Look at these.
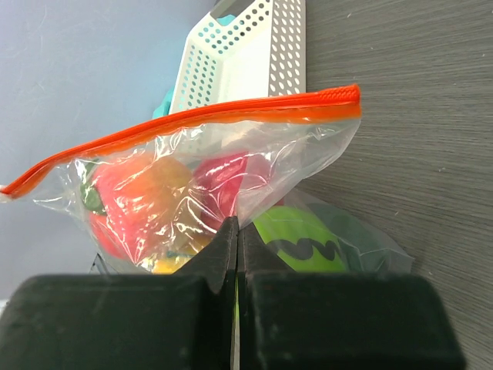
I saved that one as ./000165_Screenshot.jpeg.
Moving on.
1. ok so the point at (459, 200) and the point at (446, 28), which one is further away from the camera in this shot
point at (446, 28)
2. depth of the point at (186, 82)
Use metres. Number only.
0.509
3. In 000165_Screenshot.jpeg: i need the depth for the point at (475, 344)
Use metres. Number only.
0.189
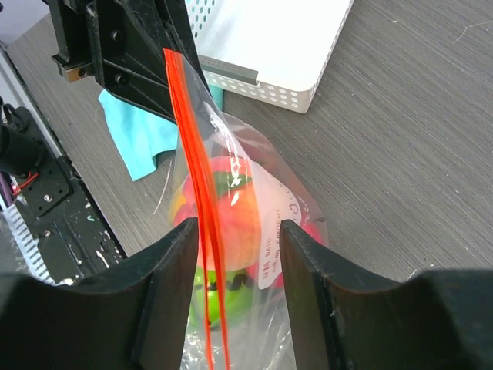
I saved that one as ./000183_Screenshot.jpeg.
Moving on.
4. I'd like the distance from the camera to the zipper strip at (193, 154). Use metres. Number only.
0.158
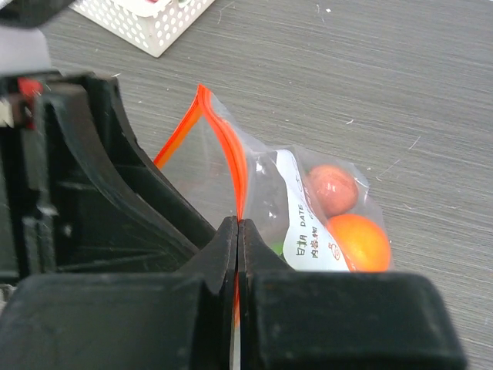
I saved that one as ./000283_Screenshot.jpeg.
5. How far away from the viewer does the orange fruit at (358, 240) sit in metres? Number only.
0.286
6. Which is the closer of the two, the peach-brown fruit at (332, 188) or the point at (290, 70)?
peach-brown fruit at (332, 188)
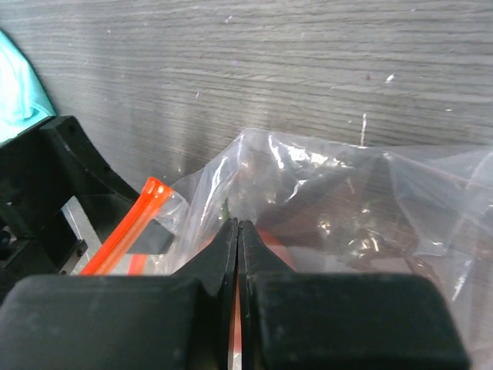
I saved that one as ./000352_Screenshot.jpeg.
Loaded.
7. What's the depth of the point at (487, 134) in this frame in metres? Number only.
0.115
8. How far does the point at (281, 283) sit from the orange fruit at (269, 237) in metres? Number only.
0.151
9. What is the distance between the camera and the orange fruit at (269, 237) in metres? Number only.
0.184
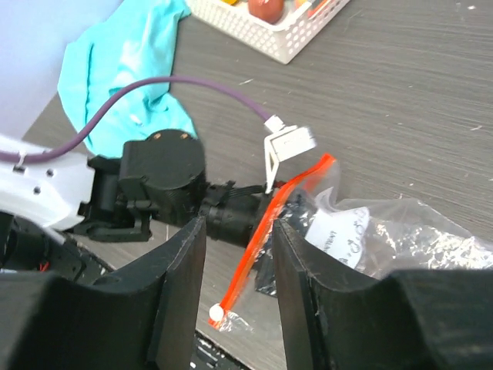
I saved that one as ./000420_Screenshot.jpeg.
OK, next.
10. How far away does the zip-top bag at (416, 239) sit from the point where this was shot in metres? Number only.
0.357
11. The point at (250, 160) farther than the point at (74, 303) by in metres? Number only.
0.423
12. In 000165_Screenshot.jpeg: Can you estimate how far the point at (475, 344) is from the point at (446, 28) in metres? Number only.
0.262
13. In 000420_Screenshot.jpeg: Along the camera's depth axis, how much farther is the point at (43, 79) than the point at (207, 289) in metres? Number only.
0.289
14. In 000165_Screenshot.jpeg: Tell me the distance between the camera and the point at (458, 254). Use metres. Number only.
0.211
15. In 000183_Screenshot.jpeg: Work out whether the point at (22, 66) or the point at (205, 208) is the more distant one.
point at (22, 66)
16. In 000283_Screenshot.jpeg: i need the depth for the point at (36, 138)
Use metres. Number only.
0.107
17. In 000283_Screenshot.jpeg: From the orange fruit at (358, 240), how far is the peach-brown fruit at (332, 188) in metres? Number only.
0.066
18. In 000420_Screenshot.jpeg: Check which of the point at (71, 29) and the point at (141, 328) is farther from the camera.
point at (71, 29)
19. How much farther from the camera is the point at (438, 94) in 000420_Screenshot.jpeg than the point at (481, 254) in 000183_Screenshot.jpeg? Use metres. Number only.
0.088
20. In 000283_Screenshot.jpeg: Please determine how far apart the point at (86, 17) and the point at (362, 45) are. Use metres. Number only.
0.434
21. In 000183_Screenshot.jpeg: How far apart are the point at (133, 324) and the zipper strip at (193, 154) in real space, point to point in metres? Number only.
0.105
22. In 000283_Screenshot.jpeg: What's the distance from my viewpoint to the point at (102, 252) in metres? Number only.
0.142
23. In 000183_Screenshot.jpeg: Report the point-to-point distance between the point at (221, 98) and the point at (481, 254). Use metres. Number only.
0.369
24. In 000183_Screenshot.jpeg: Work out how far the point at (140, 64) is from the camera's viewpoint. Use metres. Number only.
0.191
